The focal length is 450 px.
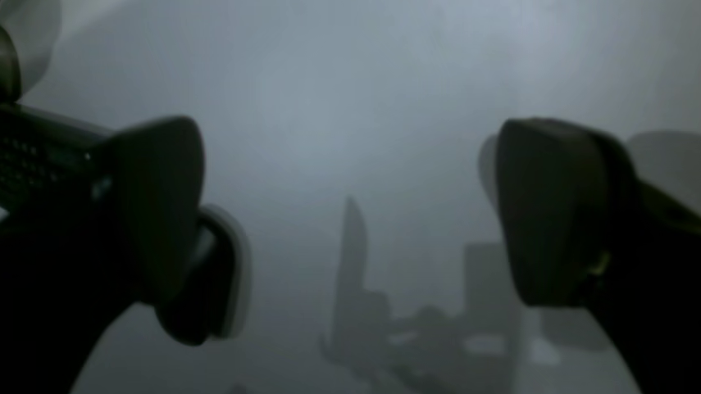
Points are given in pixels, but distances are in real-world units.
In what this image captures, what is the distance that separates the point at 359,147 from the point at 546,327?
126 millimetres

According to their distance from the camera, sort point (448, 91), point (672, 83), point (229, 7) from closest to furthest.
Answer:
point (672, 83)
point (448, 91)
point (229, 7)

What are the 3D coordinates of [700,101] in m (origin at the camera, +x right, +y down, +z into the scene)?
(0.119, -0.033, 0.146)

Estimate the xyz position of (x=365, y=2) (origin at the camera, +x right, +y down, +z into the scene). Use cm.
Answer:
(0.7, -9.8, 21.7)

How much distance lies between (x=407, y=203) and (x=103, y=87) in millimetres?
314

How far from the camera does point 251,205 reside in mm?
309

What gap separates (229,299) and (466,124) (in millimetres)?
237

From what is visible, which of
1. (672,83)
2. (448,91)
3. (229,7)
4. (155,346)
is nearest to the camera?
(672,83)

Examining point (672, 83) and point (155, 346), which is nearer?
point (672, 83)

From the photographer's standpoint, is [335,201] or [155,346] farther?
[155,346]

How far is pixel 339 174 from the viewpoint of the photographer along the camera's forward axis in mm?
254

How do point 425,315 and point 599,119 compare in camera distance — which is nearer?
point 599,119

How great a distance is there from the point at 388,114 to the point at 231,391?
283mm

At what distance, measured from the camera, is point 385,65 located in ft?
0.717

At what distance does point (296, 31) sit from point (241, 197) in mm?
123

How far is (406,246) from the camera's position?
0.783 feet

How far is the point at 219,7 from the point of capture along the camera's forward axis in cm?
28.3

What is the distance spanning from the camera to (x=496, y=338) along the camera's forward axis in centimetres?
21.9

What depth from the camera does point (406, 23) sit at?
0.206 m

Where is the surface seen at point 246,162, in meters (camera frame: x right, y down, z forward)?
(-0.070, -0.024, 0.301)

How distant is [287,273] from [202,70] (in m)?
0.152

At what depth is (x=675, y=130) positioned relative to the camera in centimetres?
15.3

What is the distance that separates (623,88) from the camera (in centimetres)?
15.9
